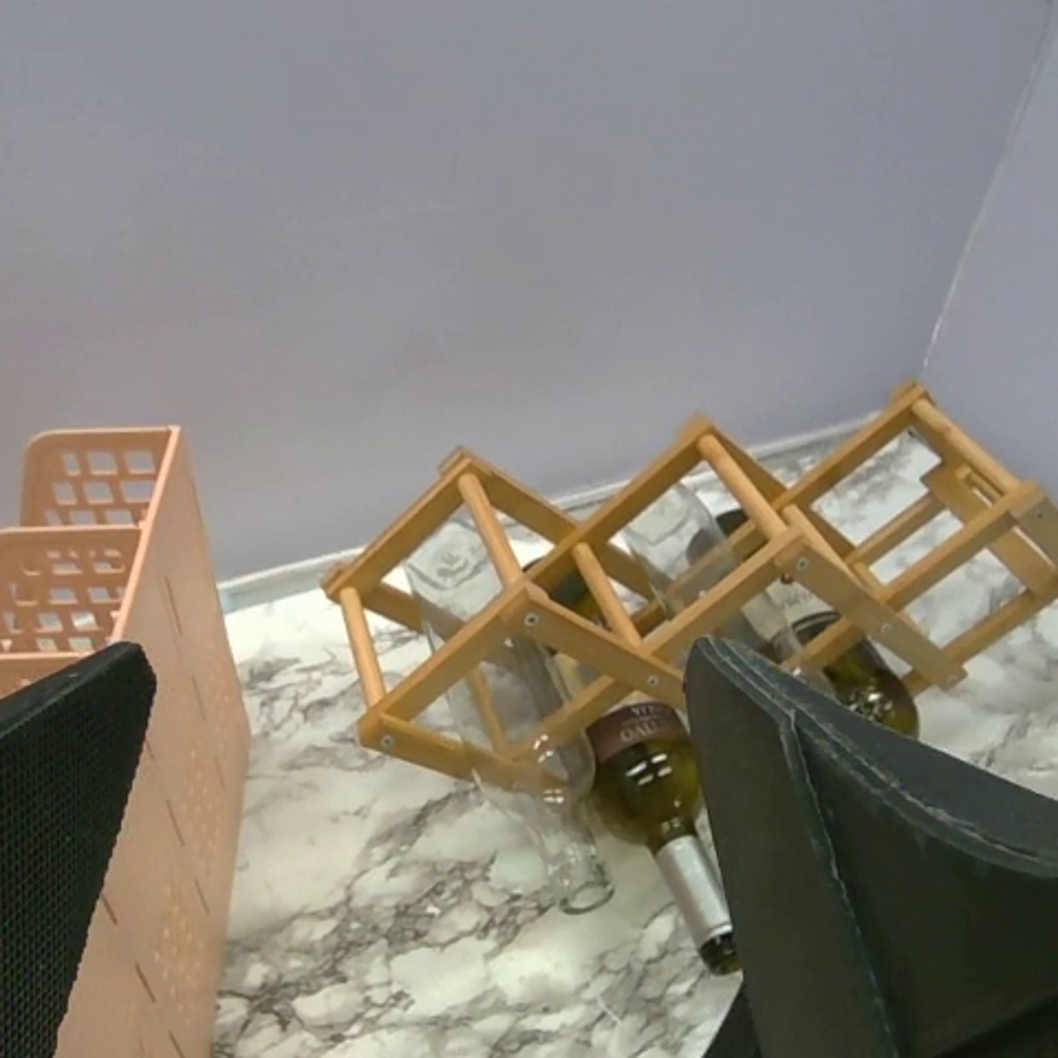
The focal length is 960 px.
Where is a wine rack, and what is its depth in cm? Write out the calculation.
Position in the image: (787, 545)
Edges: (349, 635), (1051, 502)
Apparent span = √((1051 − 349)² + (635 − 502)²) = 714 px
Actual span ≈ 40.7 cm
Distance from the camera = focal length × actual span / apparent span = 960 × 40.7 / 714 = 54.7 cm
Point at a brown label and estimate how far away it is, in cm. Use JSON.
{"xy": [644, 721], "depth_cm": 56.4}
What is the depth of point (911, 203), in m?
0.850
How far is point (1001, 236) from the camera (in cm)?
88.0
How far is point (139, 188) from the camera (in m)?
0.592
